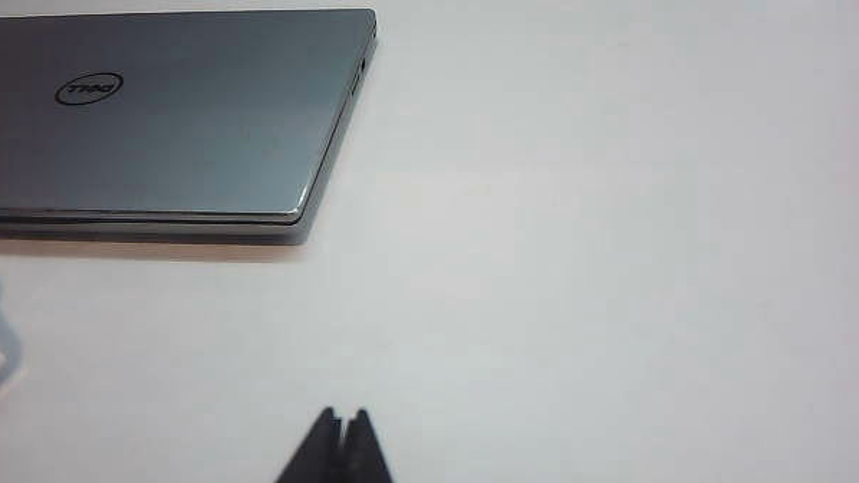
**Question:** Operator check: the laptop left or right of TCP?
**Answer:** left

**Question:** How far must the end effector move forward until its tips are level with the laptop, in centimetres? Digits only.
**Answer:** 25.9

